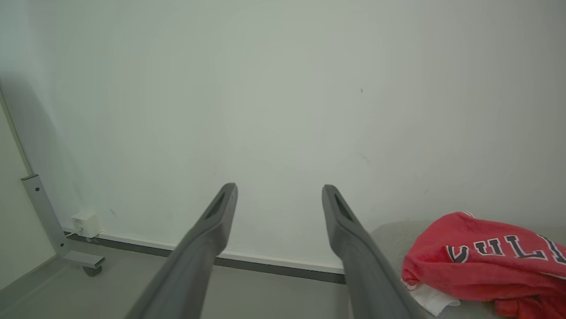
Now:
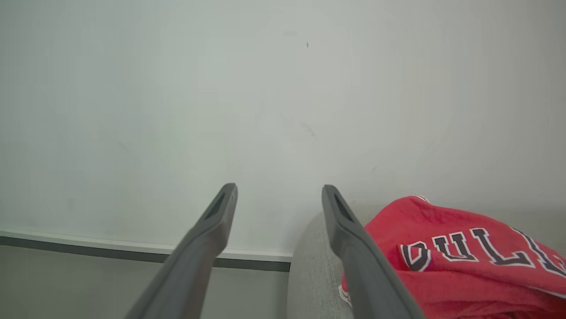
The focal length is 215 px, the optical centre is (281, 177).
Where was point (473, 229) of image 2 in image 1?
[507, 236]
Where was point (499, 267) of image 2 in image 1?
[519, 259]
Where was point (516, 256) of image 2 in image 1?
[535, 253]
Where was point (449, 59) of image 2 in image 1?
[493, 90]
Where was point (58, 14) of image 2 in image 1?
[180, 83]
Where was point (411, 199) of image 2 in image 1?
[458, 215]
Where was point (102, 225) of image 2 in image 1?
hidden
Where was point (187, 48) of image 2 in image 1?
[269, 101]
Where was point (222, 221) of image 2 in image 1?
on the gripper
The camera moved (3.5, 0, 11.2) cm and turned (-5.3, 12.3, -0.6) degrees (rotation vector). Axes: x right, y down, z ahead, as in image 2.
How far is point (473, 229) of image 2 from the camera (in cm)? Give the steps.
In image 1: (507, 236)
Lens distortion: too large to triangulate
Depth by eye ≈ 19.8 cm
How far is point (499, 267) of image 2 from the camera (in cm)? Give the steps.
In image 1: (519, 259)
Lens distortion: too large to triangulate
Depth by eye ≈ 14.7 cm
